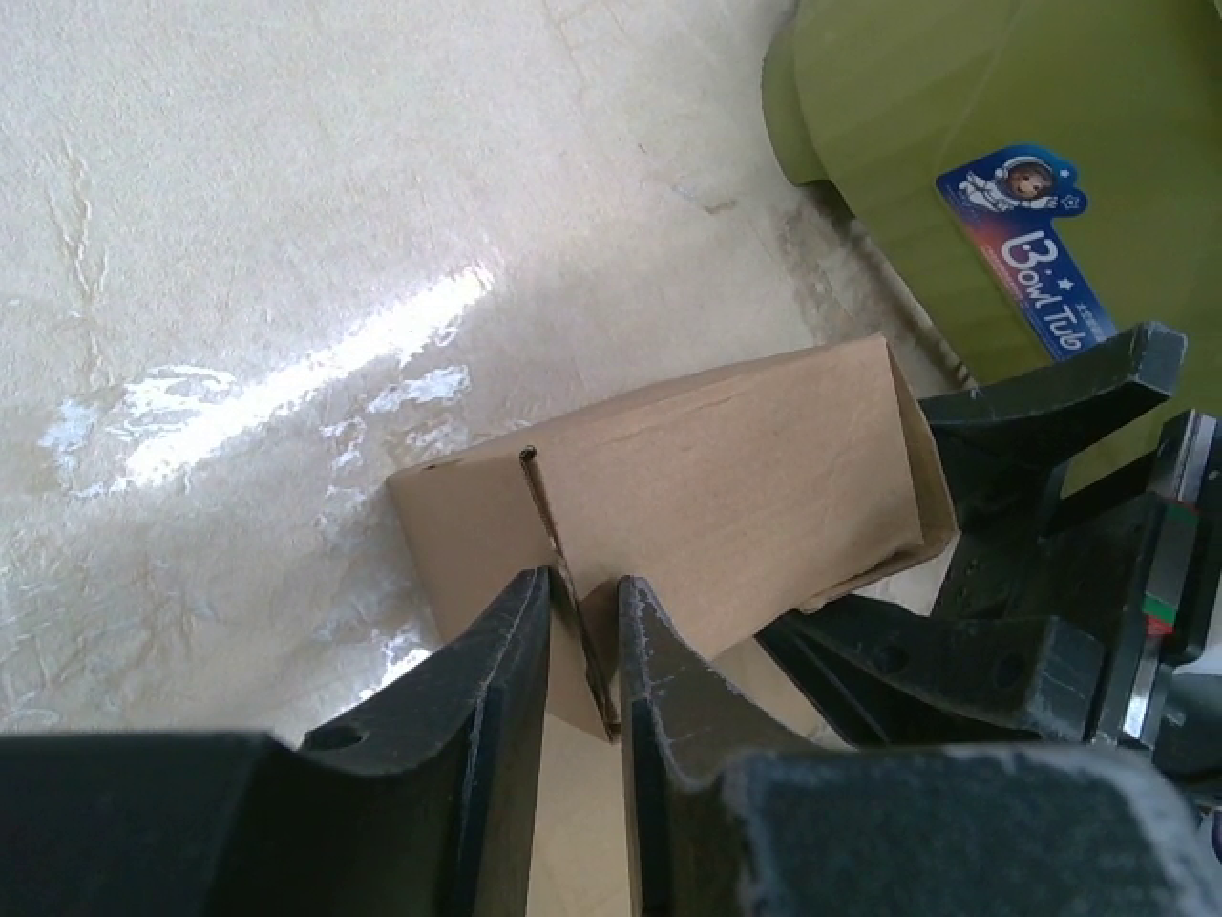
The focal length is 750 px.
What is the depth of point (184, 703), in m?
0.192
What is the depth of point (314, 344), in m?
0.215
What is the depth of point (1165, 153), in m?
0.216
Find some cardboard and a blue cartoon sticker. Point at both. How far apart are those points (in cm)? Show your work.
Cardboard: at (770, 486), depth ≈ 17.0 cm
Blue cartoon sticker: at (1007, 195), depth ≈ 25.6 cm
Offset across the image ≈ 14.0 cm
Depth offset = 25.6 - 17.0 = 8.6 cm
Distance = sqrt(offset across the image^2 + depth offset^2) = sqrt(14.0^2 + 8.6^2) = 16.4 cm
